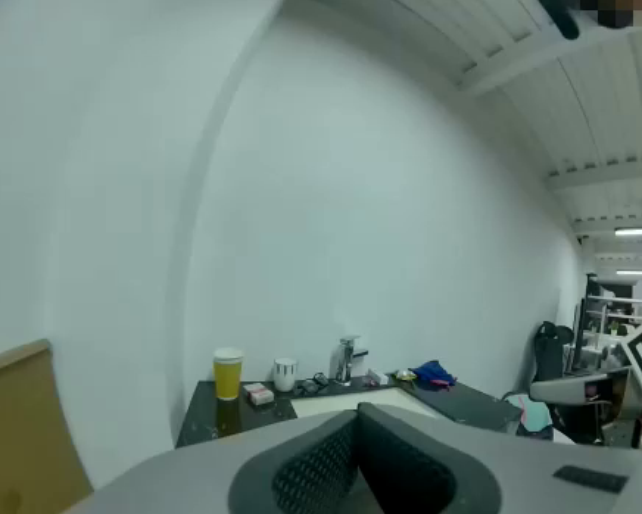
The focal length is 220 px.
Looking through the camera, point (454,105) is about 1236 mm away.
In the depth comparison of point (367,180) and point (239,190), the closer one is point (239,190).
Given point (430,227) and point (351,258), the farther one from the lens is point (430,227).
